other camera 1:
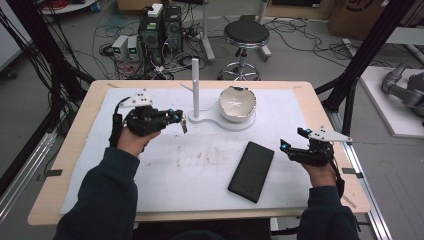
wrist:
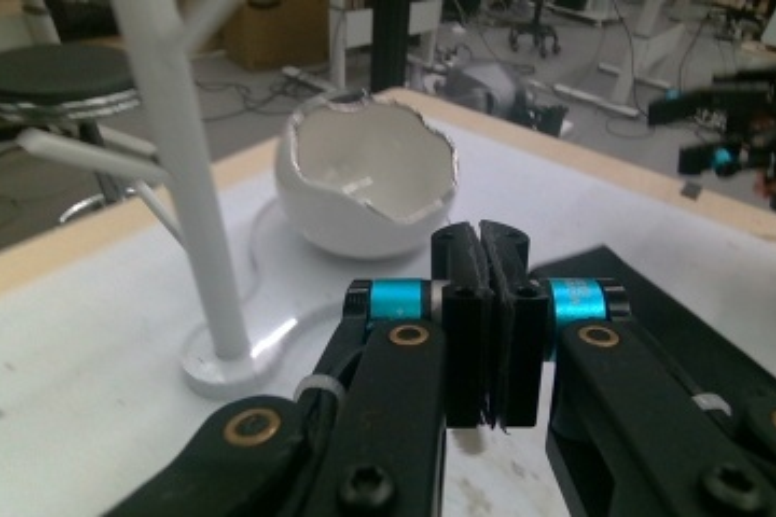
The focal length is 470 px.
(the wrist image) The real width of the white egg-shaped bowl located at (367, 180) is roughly 12.1 cm.
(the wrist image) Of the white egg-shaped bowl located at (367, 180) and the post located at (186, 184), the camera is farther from the white egg-shaped bowl.
